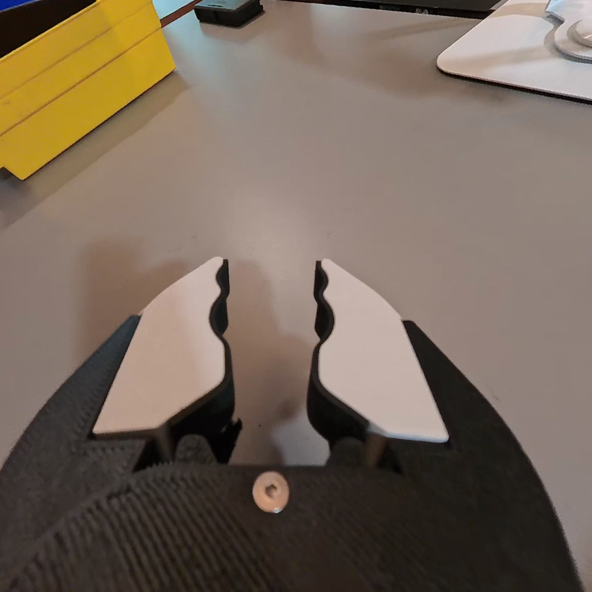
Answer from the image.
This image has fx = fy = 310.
The range from the camera to the point at column 186, row 81 is 0.399 meters.
The range from the camera to the point at column 228, row 144 is 0.302 meters.
The range from the camera to the point at column 79, row 158 is 0.352 meters.
